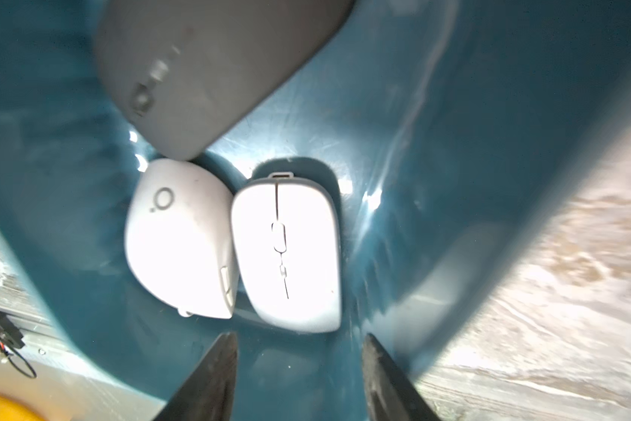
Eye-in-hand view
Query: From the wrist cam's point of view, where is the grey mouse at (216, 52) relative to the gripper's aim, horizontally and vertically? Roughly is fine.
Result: left by 3 centimetres / up by 9 centimetres
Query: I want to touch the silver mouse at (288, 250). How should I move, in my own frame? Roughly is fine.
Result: left by 1 centimetre / up by 1 centimetre / forward by 4 centimetres
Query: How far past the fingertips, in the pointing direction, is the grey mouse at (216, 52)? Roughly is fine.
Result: ~4 centimetres
